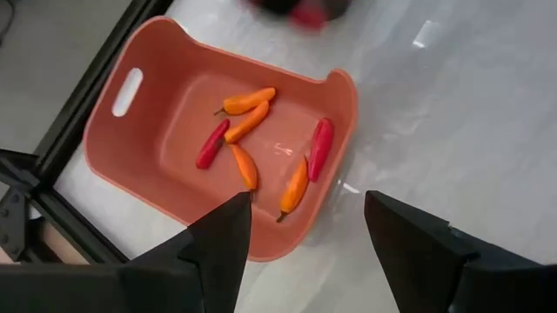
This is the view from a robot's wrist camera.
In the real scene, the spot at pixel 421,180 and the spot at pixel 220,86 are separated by 8.5 in, point to point.
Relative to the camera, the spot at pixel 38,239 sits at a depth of 12.8 in.
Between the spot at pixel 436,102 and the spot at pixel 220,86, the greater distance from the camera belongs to the spot at pixel 220,86.
